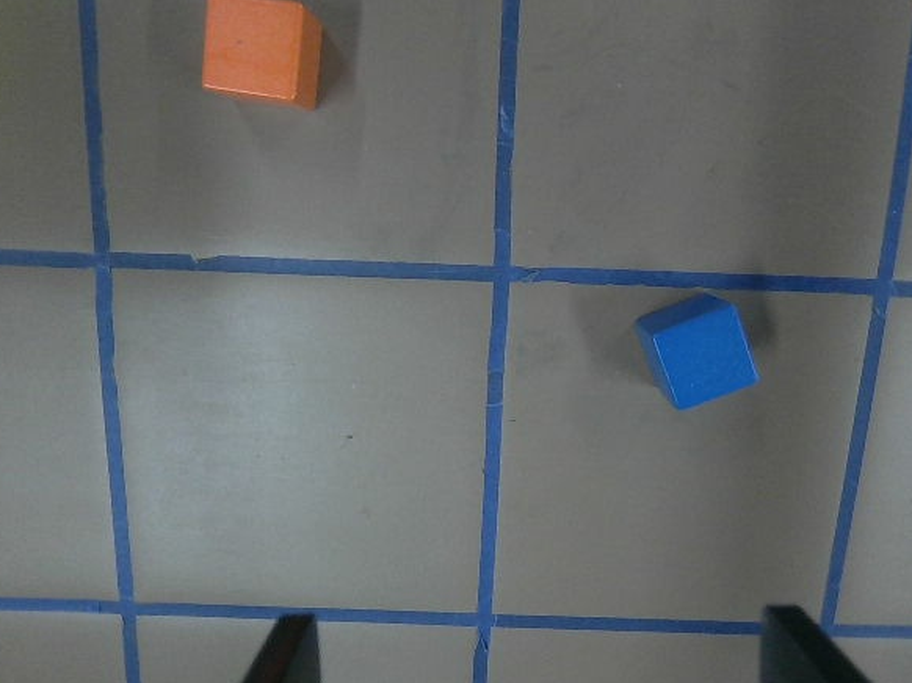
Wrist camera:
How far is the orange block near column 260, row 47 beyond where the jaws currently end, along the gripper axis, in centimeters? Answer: Around 23.7 centimeters to go.
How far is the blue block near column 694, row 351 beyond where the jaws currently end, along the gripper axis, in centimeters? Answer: Around 25.5 centimeters to go.
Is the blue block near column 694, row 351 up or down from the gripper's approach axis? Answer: For pointing at the blue block near column 694, row 351, the required vertical shift in gripper coordinates is up.
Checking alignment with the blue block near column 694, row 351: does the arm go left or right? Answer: Right, no doubt.
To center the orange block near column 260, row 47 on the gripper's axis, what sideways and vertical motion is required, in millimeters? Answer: Move 126 millimeters to the left and 195 millimeters up.
